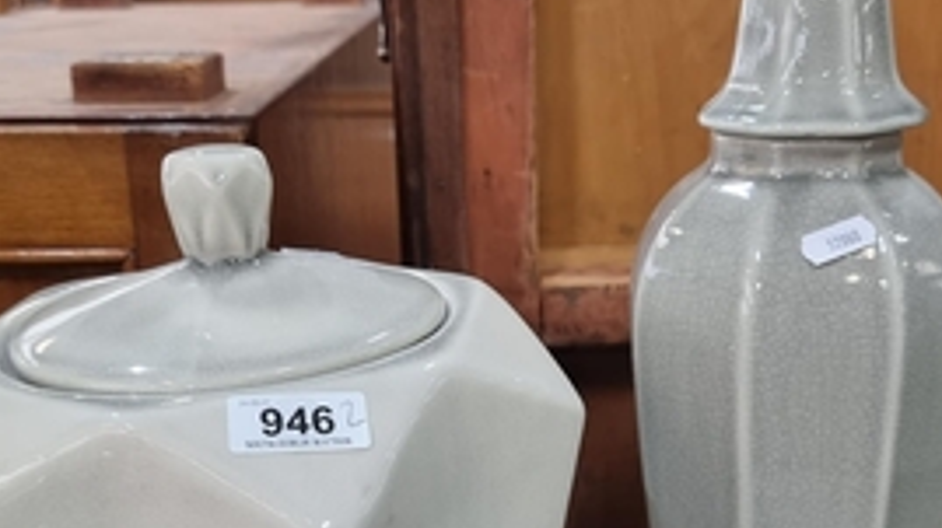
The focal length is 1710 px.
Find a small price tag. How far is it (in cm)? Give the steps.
Position in the image: (299, 421)
Edge pixels: (229, 424), (369, 421)
Apparent size = √((369 − 229)² + (424 − 421)²) = 140 px
Real size ≈ 4.4 cm
Depth = focal length × real size ÷ apparent size = 1710 × 4.4 ÷ 140 = 53.7 cm
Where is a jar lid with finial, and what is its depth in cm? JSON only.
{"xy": [817, 5], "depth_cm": 62.1}
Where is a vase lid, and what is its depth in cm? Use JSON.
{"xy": [218, 302], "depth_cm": 58.3}
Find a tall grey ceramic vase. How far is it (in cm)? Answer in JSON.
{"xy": [800, 372], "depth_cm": 62.3}
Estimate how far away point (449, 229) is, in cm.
85.0
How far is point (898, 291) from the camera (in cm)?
61.5
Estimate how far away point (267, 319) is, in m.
0.578
